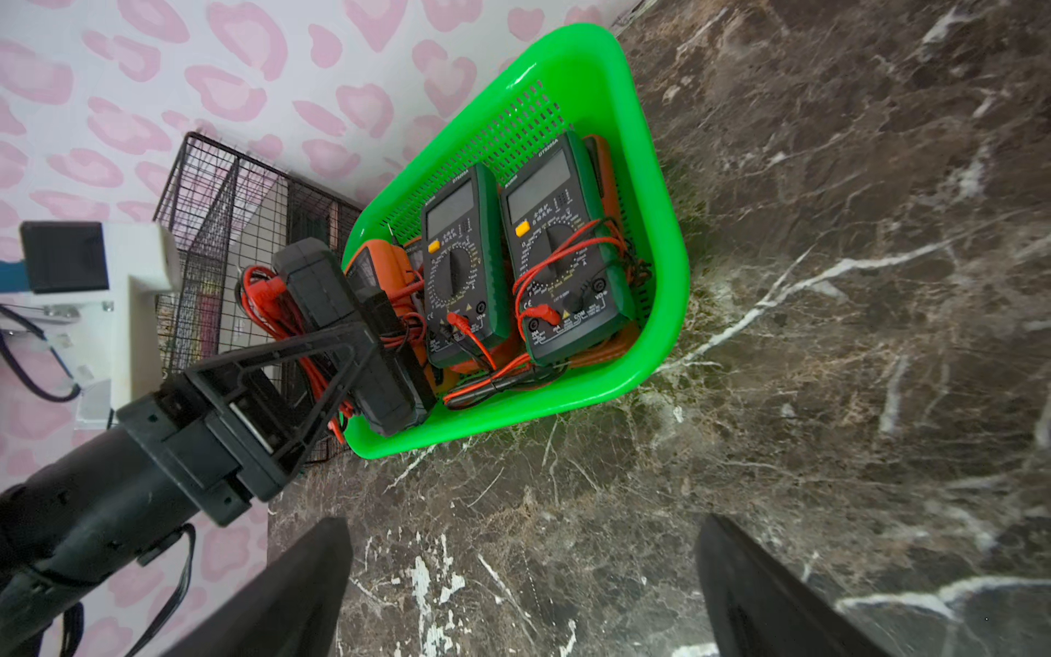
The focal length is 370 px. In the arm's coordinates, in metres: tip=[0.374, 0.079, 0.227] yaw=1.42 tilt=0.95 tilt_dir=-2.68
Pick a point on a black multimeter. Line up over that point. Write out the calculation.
Black multimeter: at (465, 277)
Going straight down, the gripper lands at: (718, 477)
Gap right in the image ≈ -0.153 m
Gap up in the image ≈ 0.145 m
Image right, in the arm's axes = (cos(yaw), sin(yaw)) = (cos(1.42), sin(1.42)) = (0.150, 0.989)
Image up, in the arm's axes = (-sin(yaw), cos(yaw)) = (-0.989, 0.150)
Move = gap right × image right + gap up × image up = -0.153 × (0.150, 0.989) + 0.145 × (-0.989, 0.150) = (-0.166, -0.130) m
Target = tip + move = (0.374, 0.079) + (-0.166, -0.130) = (0.208, -0.051) m
Length of the move = √((-0.166)² + (-0.130)²) = 0.211 m
Lined up before the move (within 0.02 m)? 0.211 ≥ 0.02, so no
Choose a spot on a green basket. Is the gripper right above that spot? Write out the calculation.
Green basket: at (567, 85)
Going straight down, the gripper lands at: (718, 477)
Gap right in the image ≈ -0.060 m
Gap up in the image ≈ 0.287 m
Image right, in the arm's axes = (cos(yaw), sin(yaw)) = (cos(1.42), sin(1.42)) = (0.150, 0.989)
Image up, in the arm's axes = (-sin(yaw), cos(yaw)) = (-0.989, 0.150)
Move = gap right × image right + gap up × image up = -0.060 × (0.150, 0.989) + 0.287 × (-0.989, 0.150) = (-0.293, -0.016) m
Target = tip + move = (0.374, 0.079) + (-0.293, -0.016) = (0.081, 0.063) m
Length of the move = √((-0.293)² + (-0.016)²) = 0.293 m
Lined up (within 0.02 m)? 0.293 ≥ 0.02, so no
